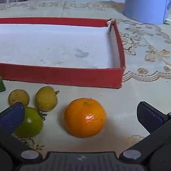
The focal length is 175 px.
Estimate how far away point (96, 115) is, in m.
0.160
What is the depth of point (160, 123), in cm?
9.1
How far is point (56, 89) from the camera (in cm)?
23.2
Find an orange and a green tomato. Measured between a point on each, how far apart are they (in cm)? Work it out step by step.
Orange: pixel (85, 117), depth ≈ 15.7 cm
Green tomato: pixel (30, 122), depth ≈ 15.2 cm
Difference in the image plane ≈ 5.2 cm
Depth difference = 15.7 - 15.2 = 0.5 cm
Total distance = √(difference in the image plane² + depth difference²) = √(5.2² + 0.5²) = 5.2 cm
